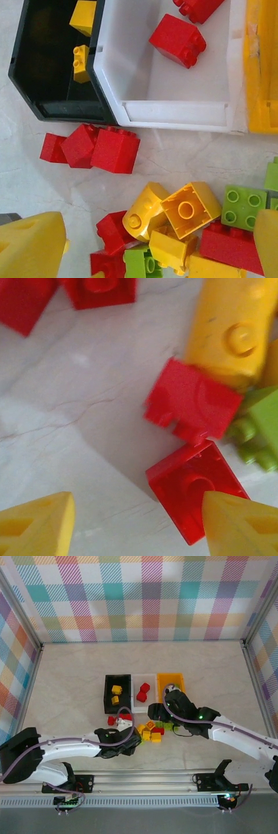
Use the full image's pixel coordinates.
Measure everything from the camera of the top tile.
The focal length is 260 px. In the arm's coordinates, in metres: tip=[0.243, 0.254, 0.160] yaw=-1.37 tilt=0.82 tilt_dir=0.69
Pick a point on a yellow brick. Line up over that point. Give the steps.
Yellow brick: pixel (186, 208)
Spot straight below the gripper: (231, 206)
Offset right in the picture: about -0.031 m
Offset up in the picture: about -0.002 m
Picture right, in the arm's axes = (cos(yaw), sin(yaw)) = (cos(-1.37), sin(-1.37)) = (0.199, -0.980)
Picture up, in the arm's axes = (-sin(yaw), cos(yaw)) = (0.980, 0.199)
Move = offset right * picture right + offset up * picture up = -0.031 * (0.199, -0.980) + (-0.002) * (0.980, 0.199) = (-0.008, 0.030) m
New position = tip + move = (0.243, 0.254) + (-0.008, 0.030) = (0.235, 0.284) m
Length of the move = sqrt((-0.008)^2 + 0.030^2) = 0.031 m
Lined up before the move (within 0.02 m)? 0.031 >= 0.02, so no
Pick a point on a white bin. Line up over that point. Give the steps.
White bin: pixel (171, 113)
Spot straight below the gripper: (231, 206)
Offset right in the picture: about -0.040 m
Offset up in the picture: about 0.076 m
Picture right, in the arm's axes = (cos(yaw), sin(yaw)) = (cos(-1.37), sin(-1.37)) = (0.199, -0.980)
Picture up, in the arm's axes = (-sin(yaw), cos(yaw)) = (0.980, 0.199)
Move = offset right * picture right + offset up * picture up = -0.040 * (0.199, -0.980) + 0.076 * (0.980, 0.199) = (0.067, 0.054) m
New position = tip + move = (0.243, 0.254) + (0.067, 0.054) = (0.310, 0.308) m
Length of the move = sqrt(0.067^2 + 0.054^2) = 0.086 m
Lined up before the move (within 0.02 m)? 0.086 >= 0.02, so no
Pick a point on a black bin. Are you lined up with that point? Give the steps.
Black bin: pixel (39, 54)
Spot straight below the gripper: (231, 206)
Offset right in the picture: about -0.196 m
Offset up in the picture: about 0.167 m
Picture right, in the arm's axes = (cos(yaw), sin(yaw)) = (cos(-1.37), sin(-1.37)) = (0.199, -0.980)
Picture up, in the arm's axes = (-sin(yaw), cos(yaw)) = (0.980, 0.199)
Move = offset right * picture right + offset up * picture up = -0.196 * (0.199, -0.980) + 0.167 * (0.980, 0.199) = (0.125, 0.225) m
New position = tip + move = (0.243, 0.254) + (0.125, 0.225) = (0.368, 0.479) m
Length of the move = sqrt(0.125^2 + 0.225^2) = 0.257 m
Lined up (within 0.02 m)? 0.257 >= 0.02, so no
